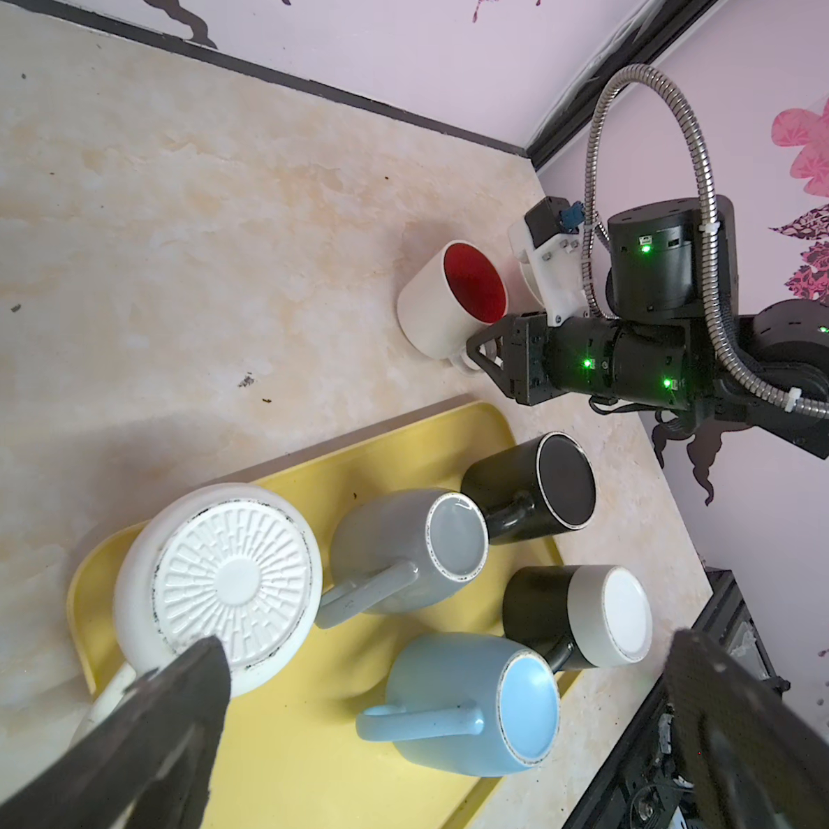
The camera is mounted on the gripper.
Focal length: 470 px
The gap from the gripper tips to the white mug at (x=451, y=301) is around 0.347 meters.
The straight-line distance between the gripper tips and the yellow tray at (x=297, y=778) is 0.271 meters.
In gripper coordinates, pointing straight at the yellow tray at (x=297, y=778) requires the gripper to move down.
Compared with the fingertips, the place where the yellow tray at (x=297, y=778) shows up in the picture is lower.
